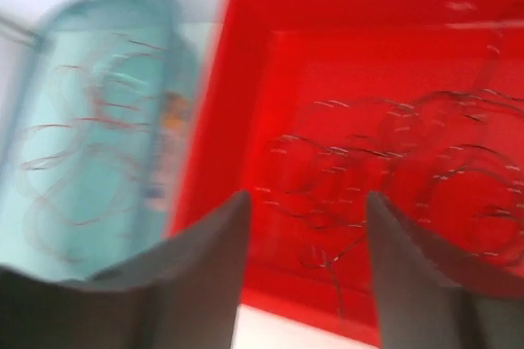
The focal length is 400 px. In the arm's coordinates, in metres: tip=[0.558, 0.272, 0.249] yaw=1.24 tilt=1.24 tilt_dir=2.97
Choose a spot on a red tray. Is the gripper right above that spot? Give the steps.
Red tray: pixel (365, 34)
Going straight down, the gripper lands at: (415, 252)
Error right in the picture ≈ -0.030 m
Error up in the picture ≈ 0.217 m
Picture right, in the arm's axes = (cos(yaw), sin(yaw)) = (cos(1.24), sin(1.24)) = (0.325, 0.946)
Picture up, in the arm's axes = (-sin(yaw), cos(yaw)) = (-0.946, 0.325)
Move = error right * picture right + error up * picture up = -0.030 * (0.325, 0.946) + 0.217 * (-0.946, 0.325) = (-0.215, 0.042) m
New position = tip + move = (0.558, 0.272) + (-0.215, 0.042) = (0.343, 0.314) m
Length of the move = sqrt((-0.215)^2 + 0.042^2) = 0.219 m
Lined up (within 0.02 m)? 0.219 >= 0.02, so no
